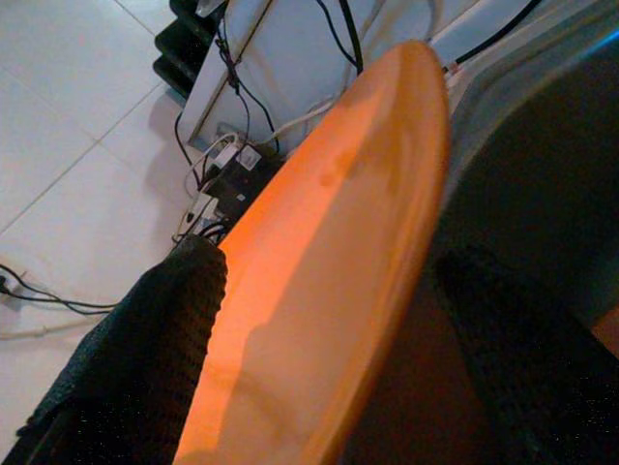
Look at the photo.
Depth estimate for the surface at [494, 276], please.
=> I'd estimate 3.2 in.
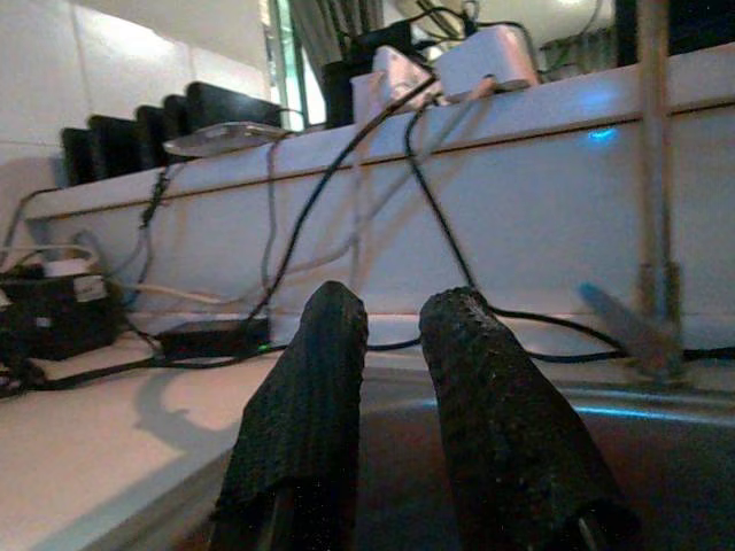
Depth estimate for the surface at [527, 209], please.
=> I'd estimate 16.0 in.
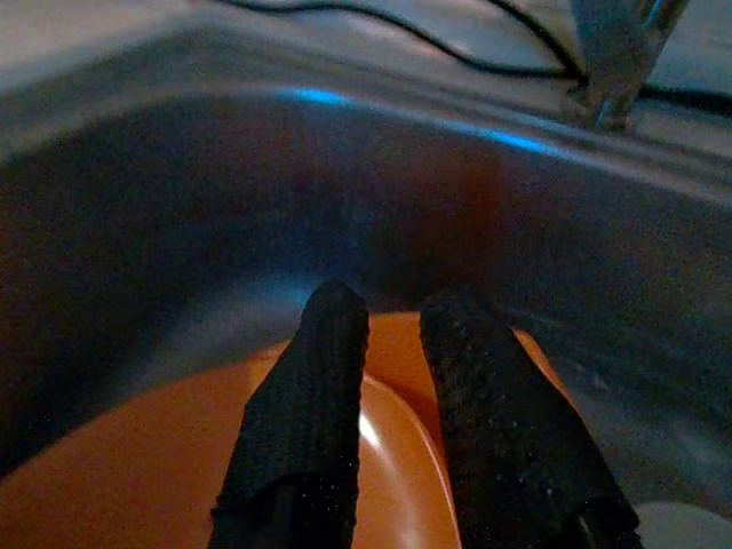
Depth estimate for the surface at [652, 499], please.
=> I'd estimate 11.1 in.
